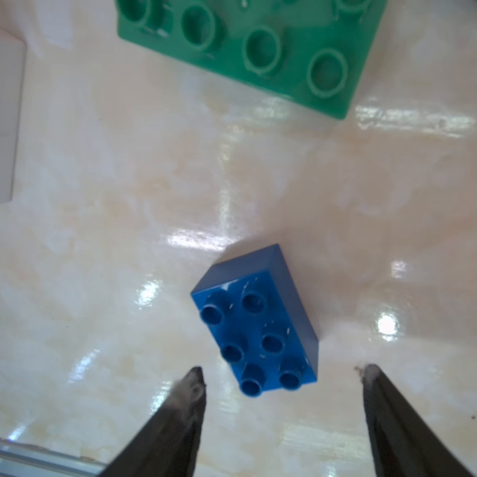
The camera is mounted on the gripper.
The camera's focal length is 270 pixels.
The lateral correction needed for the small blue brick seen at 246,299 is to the left.
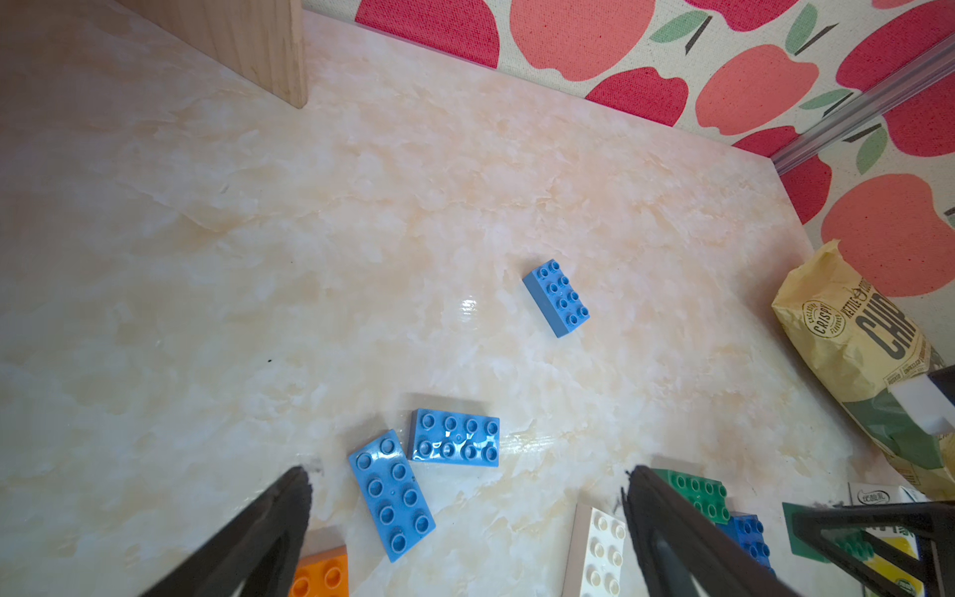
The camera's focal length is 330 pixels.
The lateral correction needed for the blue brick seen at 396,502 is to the left.
